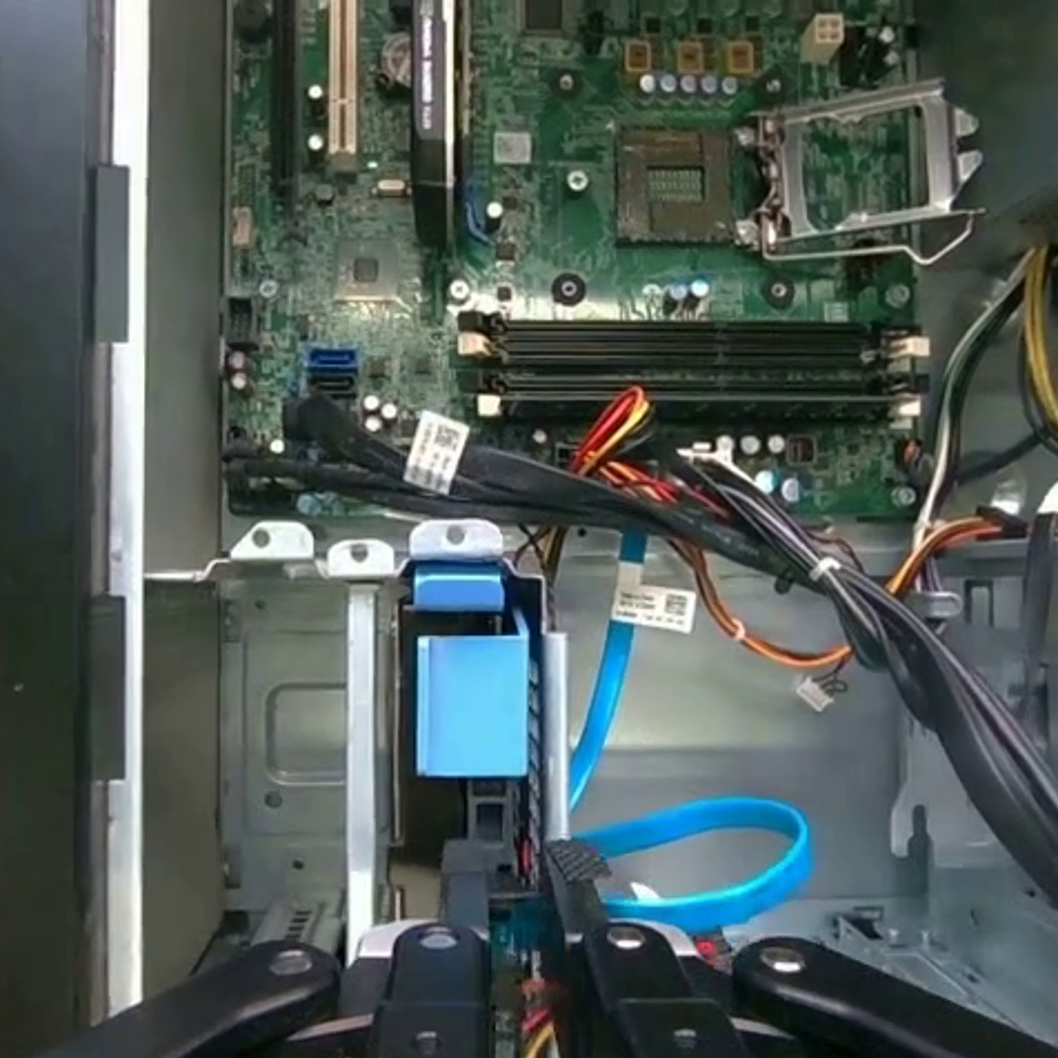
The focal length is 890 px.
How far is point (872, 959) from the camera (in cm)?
29.2
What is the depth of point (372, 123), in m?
0.309
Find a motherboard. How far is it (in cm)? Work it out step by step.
Position in the image: (496, 201)
Edge pixels: (227, 258), (910, 258)
Size in the image = 910 - 227 = 683 px
Physical size: about 24.0 cm
Depth = focal length * physical size / size in the image = 890 * 24.0 / 683 = 31.3 cm
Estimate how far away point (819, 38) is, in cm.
30.5
